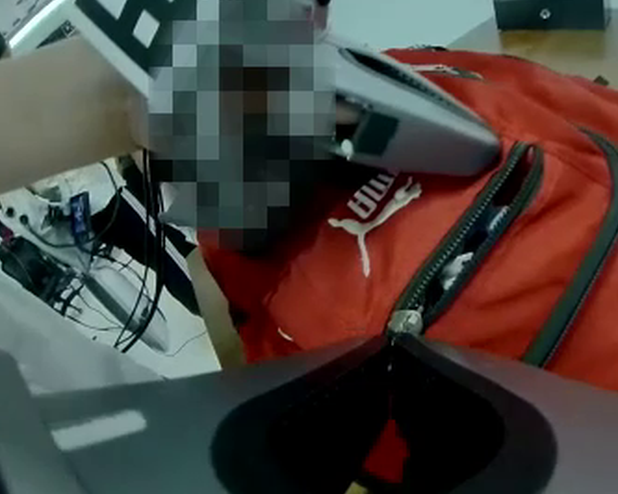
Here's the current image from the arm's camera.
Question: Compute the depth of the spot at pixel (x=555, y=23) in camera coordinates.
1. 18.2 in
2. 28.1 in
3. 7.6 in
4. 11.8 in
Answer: 4

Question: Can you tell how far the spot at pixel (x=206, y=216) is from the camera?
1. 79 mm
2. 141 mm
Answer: 2

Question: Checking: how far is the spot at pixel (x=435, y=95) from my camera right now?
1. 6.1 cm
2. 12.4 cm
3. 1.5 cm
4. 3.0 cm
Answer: 2

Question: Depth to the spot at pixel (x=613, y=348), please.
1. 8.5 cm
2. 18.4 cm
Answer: 1

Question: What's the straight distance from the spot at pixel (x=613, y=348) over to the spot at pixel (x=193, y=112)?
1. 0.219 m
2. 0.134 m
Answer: 1

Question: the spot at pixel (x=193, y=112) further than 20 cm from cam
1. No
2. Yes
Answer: 1

